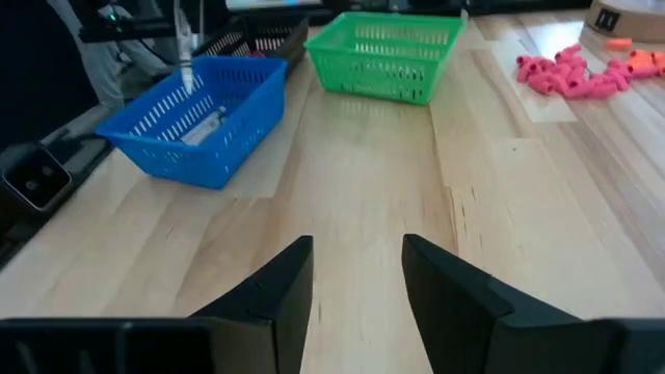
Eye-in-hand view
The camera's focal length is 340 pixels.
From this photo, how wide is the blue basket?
0.152 meters.
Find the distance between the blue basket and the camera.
0.368 meters.
